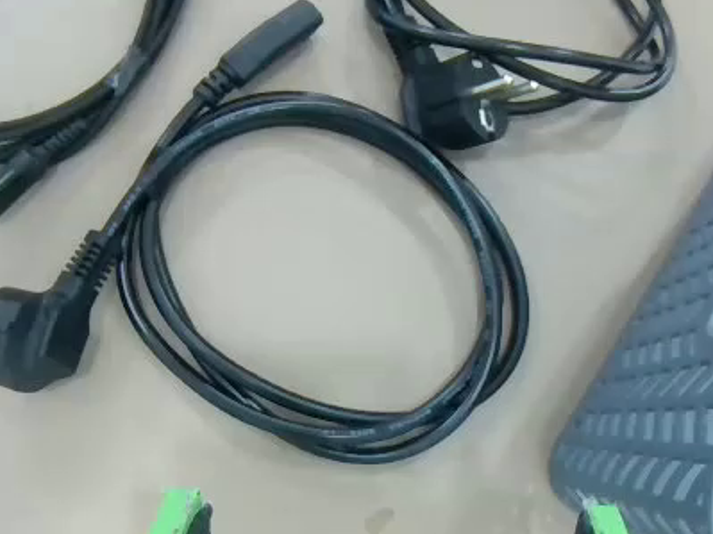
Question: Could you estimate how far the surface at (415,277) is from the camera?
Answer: I'd say 10.3 inches.

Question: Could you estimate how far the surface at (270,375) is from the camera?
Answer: I'd say 9.7 inches.

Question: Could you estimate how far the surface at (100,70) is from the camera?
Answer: I'd say 10.4 inches.

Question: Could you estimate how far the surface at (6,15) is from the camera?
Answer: I'd say 10.4 inches.

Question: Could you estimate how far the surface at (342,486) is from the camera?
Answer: I'd say 9.5 inches.

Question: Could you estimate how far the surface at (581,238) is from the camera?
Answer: I'd say 10.8 inches.

